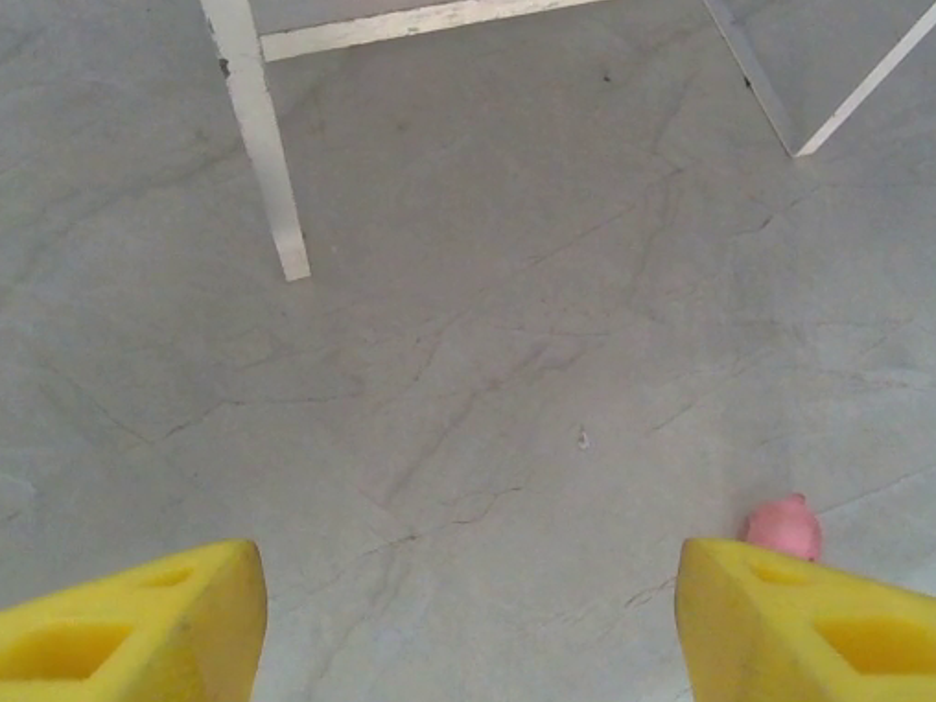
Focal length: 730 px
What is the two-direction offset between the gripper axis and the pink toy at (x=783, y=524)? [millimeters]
135 mm right, 144 mm down.
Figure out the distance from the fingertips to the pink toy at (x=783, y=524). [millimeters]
257 mm.
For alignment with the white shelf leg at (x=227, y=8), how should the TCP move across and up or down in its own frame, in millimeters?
61 mm left, 60 mm up.
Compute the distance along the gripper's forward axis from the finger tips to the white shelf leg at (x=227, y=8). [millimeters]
131 mm.
